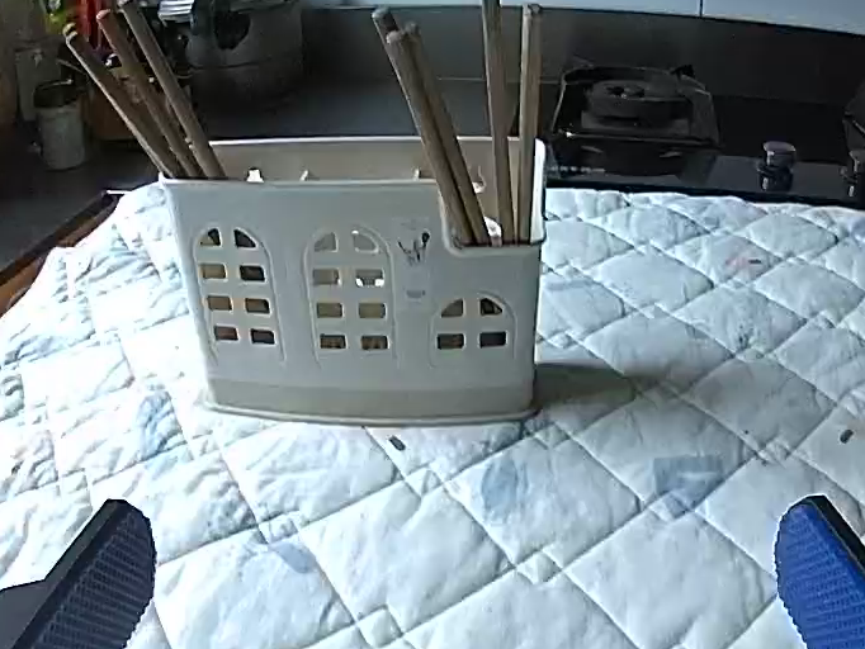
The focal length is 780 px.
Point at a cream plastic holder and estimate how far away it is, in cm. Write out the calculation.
Location: (338, 298)
Opposite edges: (185, 282), (538, 282)
Size in the image = 538 - 185 = 353 px
Physical size: about 18.4 cm
Distance from the camera = focal length * physical size / size in the image = 780 * 18.4 / 353 = 40.7 cm
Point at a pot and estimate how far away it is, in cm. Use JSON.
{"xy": [240, 23], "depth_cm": 99.7}
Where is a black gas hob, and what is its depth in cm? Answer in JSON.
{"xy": [627, 126], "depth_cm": 92.3}
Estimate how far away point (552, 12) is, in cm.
114.4
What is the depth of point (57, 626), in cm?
7.8
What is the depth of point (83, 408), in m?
0.433
